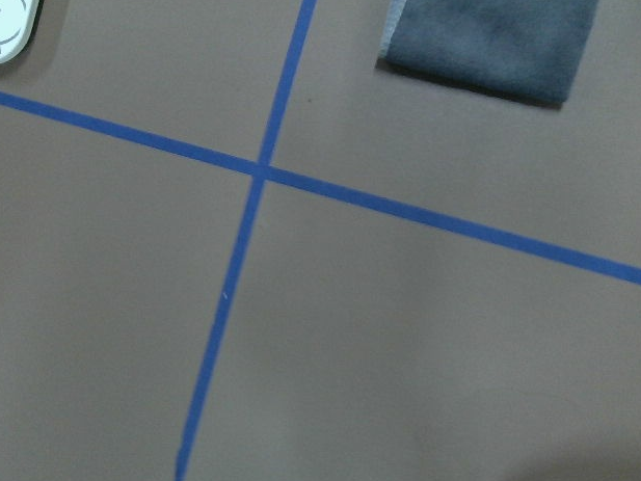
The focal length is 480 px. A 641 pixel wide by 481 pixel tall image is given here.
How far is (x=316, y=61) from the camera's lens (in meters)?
0.338

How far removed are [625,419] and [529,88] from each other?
22.1cm

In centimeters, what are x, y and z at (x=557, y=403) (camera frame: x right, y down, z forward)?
(15.4, 10.6, 31.2)

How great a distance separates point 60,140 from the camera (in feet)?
1.210

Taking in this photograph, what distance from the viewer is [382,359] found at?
0.330 metres

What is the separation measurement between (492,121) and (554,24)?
69mm

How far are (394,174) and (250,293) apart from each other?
132 mm

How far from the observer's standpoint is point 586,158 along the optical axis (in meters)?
0.310

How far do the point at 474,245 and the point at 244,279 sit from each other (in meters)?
0.161

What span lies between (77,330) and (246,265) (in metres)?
0.143

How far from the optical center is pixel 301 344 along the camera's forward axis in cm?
33.9

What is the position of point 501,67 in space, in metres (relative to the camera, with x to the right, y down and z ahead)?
(0.117, -0.112, 0.311)

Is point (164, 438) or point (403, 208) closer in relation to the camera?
point (403, 208)

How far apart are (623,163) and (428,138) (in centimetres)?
12.4

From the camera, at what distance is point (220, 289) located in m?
0.348

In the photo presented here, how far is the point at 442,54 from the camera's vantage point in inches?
12.42

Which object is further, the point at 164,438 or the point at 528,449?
the point at 164,438

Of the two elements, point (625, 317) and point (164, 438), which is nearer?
point (625, 317)

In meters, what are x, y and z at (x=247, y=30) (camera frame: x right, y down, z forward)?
(-0.052, -0.151, 0.345)

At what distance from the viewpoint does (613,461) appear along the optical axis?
12.05 inches

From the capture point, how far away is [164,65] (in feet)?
1.166
